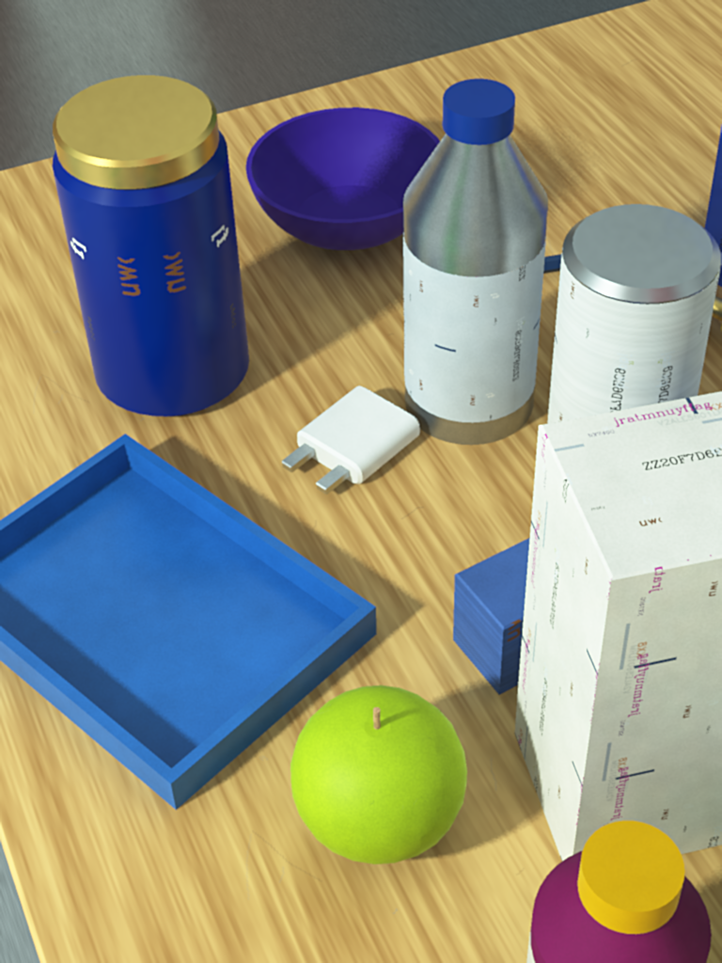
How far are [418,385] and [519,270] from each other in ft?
0.278

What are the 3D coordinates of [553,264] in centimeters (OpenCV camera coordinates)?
(10.3, -11.6, 81.9)

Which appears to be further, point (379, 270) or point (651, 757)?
point (379, 270)

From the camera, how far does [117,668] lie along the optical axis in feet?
2.106

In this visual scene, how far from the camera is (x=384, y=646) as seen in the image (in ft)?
2.133

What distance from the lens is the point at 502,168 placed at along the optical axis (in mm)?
642

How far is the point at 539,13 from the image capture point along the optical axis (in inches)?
94.45

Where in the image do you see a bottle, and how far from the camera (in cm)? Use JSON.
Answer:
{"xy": [473, 273], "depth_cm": 66.0}

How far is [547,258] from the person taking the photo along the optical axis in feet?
2.690

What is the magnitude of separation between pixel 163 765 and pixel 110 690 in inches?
2.25

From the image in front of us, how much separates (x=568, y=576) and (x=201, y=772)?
18.5 centimetres

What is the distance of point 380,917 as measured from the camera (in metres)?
0.563

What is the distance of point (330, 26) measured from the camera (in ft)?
7.833

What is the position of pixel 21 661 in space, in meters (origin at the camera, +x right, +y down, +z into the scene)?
(-0.140, 0.074, 0.630)

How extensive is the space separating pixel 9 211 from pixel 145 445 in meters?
0.217

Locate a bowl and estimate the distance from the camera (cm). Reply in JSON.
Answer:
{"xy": [338, 175], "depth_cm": 87.9}

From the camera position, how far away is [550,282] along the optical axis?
81.9 cm

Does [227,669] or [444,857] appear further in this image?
[227,669]

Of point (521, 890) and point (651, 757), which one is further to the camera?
point (521, 890)
